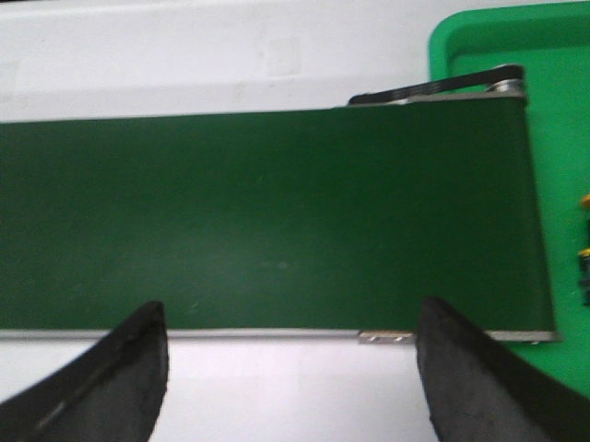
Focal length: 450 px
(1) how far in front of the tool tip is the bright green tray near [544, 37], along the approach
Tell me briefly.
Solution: Still 31.1 centimetres.
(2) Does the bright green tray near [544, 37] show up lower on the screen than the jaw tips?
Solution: No.
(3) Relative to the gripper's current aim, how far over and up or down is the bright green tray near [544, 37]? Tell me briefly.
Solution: 20.5 centimetres to the right and 7.2 centimetres up, then it's aligned.
